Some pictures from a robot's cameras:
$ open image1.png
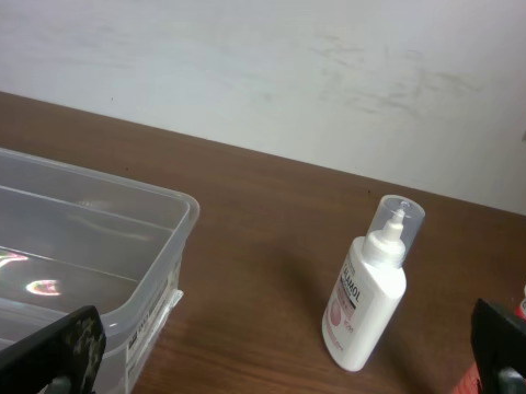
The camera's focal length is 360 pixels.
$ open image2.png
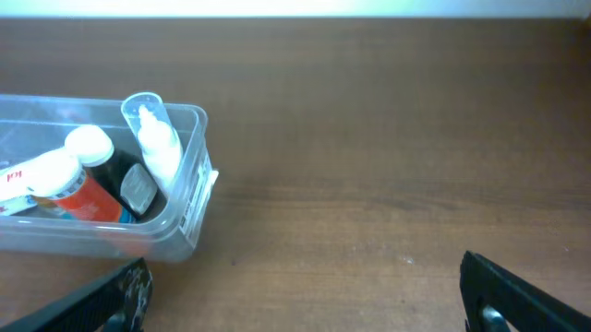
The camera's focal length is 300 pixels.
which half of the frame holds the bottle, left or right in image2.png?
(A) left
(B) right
A
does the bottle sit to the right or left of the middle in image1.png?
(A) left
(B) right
B
